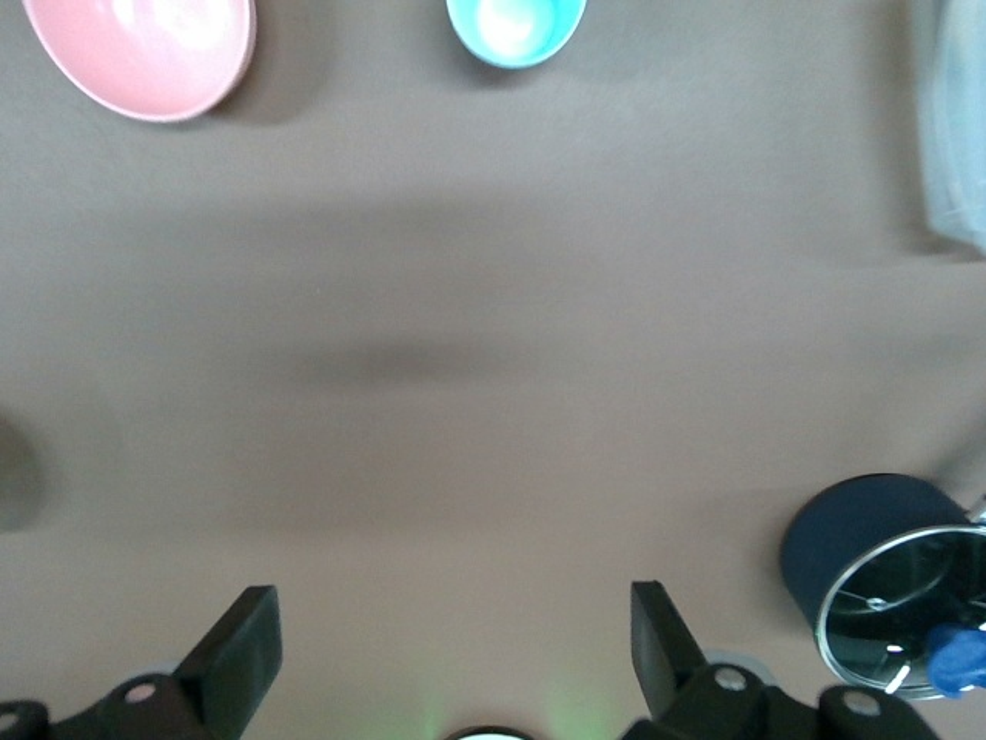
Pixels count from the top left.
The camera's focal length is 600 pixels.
Are the gripper fingertips closer than 0.2 meters to the blue bowl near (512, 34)? No.
